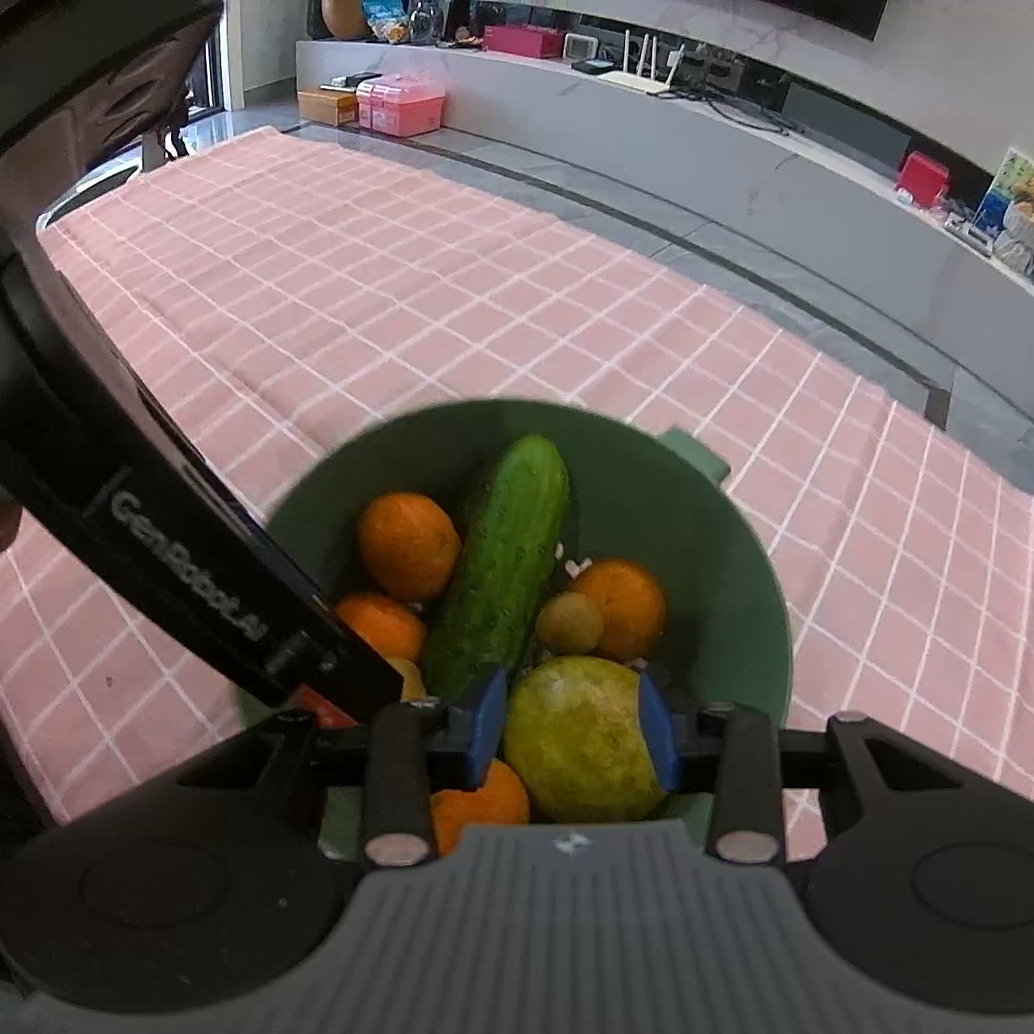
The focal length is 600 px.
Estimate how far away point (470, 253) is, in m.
0.457
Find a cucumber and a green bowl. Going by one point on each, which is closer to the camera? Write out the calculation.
Cucumber: pixel (505, 565), depth ≈ 22.4 cm
Green bowl: pixel (647, 500), depth ≈ 25.1 cm
Compare the depths: 22.4 < 25.1
Closer to the camera: cucumber
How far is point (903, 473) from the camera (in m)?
0.382
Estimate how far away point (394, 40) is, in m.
1.539
